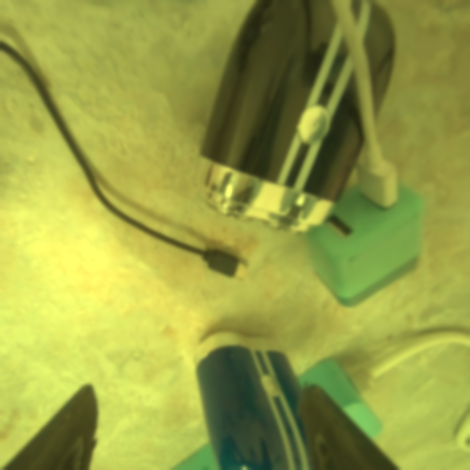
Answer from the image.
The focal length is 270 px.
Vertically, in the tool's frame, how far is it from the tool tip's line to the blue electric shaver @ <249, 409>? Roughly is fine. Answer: 3 cm down
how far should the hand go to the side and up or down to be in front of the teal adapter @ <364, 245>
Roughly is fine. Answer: 6 cm to the right, 4 cm up
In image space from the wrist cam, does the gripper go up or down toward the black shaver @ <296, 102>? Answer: up
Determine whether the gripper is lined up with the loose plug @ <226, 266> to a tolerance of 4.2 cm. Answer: yes
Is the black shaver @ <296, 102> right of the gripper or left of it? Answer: right
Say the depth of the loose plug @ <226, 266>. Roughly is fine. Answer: 14 cm
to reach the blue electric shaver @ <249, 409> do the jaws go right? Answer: yes
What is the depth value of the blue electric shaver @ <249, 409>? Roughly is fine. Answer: 12 cm
